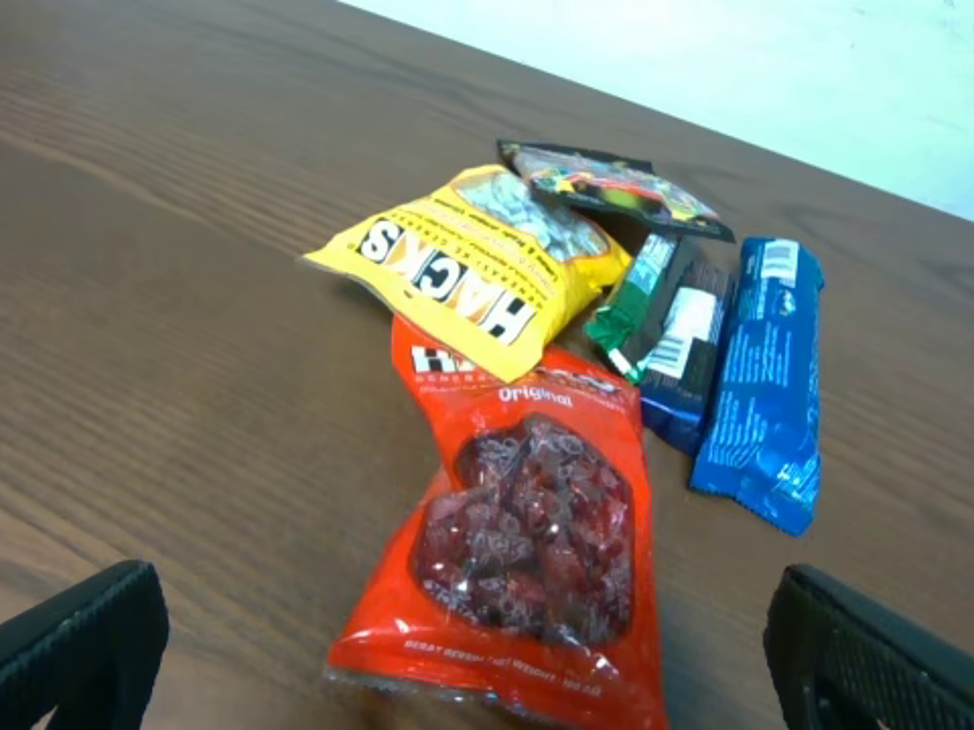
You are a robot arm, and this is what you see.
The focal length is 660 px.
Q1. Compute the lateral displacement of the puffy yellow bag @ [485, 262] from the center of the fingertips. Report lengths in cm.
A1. 1.1 cm right

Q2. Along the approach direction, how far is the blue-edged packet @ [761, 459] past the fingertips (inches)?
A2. 6.2 in

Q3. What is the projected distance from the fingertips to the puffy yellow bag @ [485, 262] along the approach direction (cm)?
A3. 20.9 cm

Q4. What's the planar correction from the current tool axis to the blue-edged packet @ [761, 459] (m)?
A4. 0.126 m right, 0.083 m down

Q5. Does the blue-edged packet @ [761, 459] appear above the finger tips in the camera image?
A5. yes

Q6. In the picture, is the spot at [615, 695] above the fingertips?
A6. no

